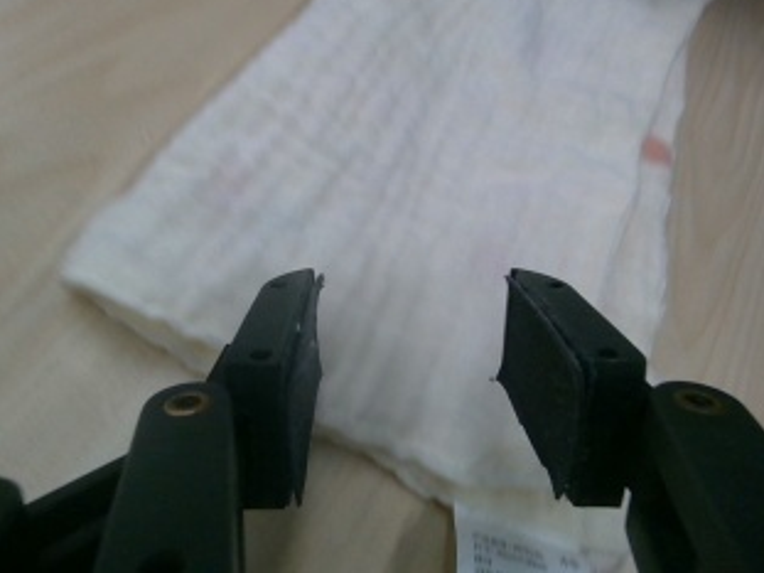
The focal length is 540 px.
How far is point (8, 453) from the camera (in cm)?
11.2
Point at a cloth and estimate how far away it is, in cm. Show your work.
Pixel: (455, 141)
Endpoints: (132, 189), (663, 276)
Apparent span = sqrt((663 - 132)^2 + (276 - 189)^2) = 538 px
True span: about 16.8 cm
Depth = focal length * true span / apparent span = 540 * 16.8 / 538 = 16.9 cm
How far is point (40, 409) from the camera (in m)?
0.117
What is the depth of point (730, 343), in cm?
17.2
